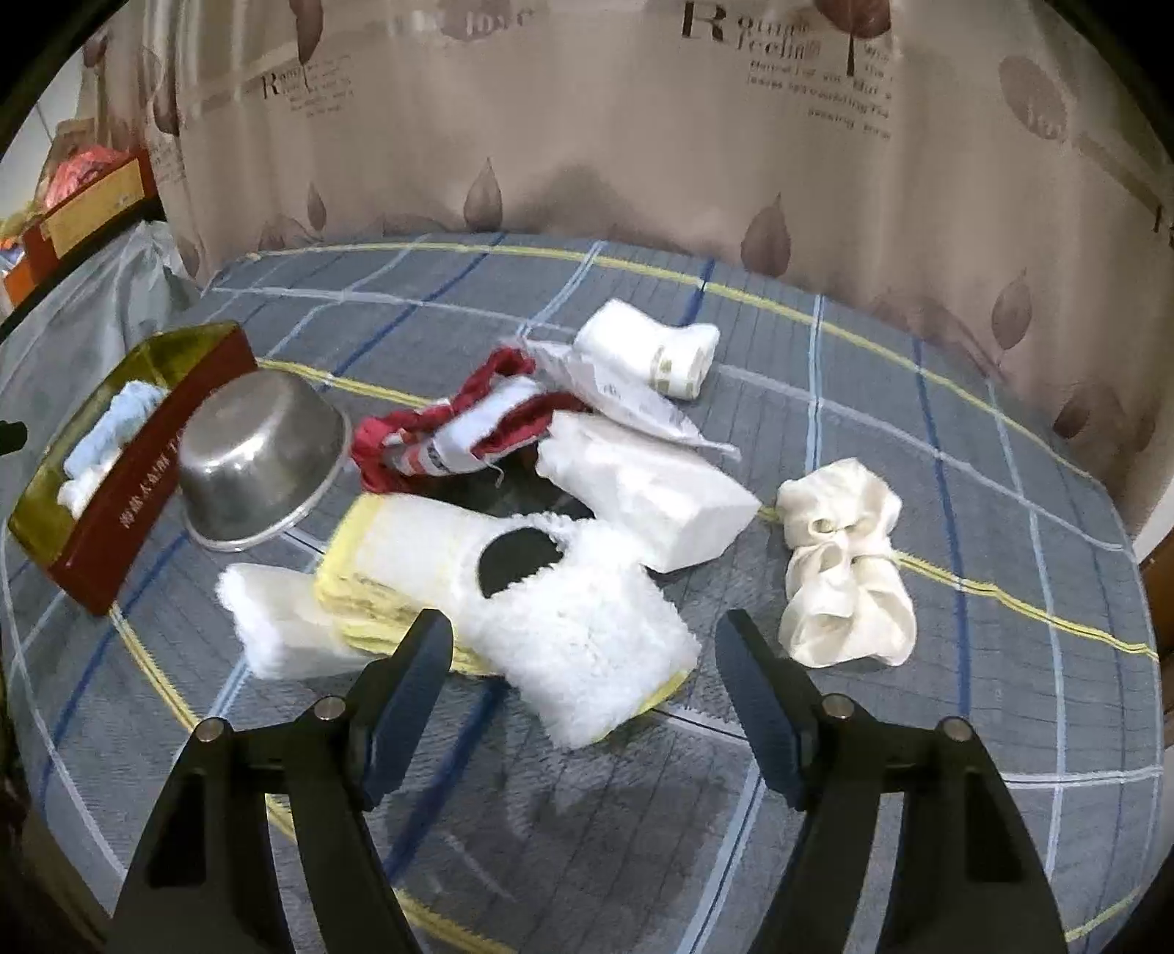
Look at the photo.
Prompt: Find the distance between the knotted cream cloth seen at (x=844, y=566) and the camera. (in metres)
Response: The knotted cream cloth seen at (x=844, y=566) sits about 0.154 m away.

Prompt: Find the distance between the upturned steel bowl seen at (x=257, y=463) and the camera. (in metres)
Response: The upturned steel bowl seen at (x=257, y=463) sits about 0.183 m away.

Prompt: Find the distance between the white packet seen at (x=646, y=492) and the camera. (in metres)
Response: The white packet seen at (x=646, y=492) sits about 0.156 m away.

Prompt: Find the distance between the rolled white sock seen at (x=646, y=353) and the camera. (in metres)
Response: The rolled white sock seen at (x=646, y=353) sits about 0.255 m away.

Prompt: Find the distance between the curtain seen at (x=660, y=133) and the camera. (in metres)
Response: The curtain seen at (x=660, y=133) sits about 0.291 m away.

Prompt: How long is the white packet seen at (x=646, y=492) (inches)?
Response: It's about 3.4 in long.

